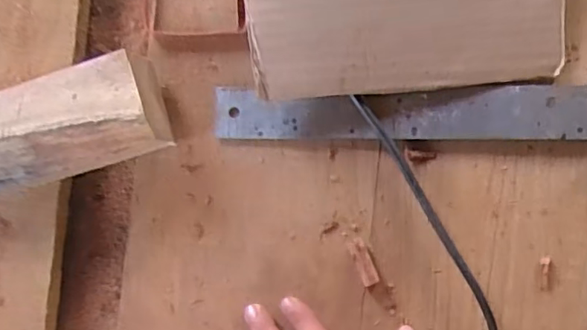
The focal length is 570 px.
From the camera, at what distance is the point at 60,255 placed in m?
0.435

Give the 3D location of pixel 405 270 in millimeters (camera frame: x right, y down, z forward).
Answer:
(78, 73, 384)

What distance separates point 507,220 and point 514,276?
0.126 ft

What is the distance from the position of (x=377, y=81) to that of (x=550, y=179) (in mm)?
134

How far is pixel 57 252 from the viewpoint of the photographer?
0.434 metres

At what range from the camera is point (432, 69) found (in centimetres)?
37.6

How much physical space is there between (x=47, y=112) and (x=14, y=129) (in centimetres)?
2.5

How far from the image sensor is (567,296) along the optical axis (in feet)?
1.184

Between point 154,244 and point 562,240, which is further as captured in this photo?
point 154,244

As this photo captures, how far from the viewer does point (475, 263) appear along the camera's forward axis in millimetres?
374

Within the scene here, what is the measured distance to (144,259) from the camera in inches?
16.65

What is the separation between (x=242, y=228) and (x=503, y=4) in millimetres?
231

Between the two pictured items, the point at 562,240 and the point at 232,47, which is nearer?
the point at 562,240

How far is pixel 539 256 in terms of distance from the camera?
366 millimetres

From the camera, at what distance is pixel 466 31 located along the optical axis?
36.9 cm

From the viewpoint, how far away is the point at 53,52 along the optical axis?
0.435m

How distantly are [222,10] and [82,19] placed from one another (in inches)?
4.06

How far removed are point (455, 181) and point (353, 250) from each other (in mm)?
85

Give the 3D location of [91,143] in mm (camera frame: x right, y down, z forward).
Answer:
(-130, -13, 393)

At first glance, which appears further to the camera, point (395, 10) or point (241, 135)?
point (241, 135)

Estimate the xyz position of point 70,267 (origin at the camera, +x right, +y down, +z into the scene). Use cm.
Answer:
(-16.3, 7.7, 43.8)
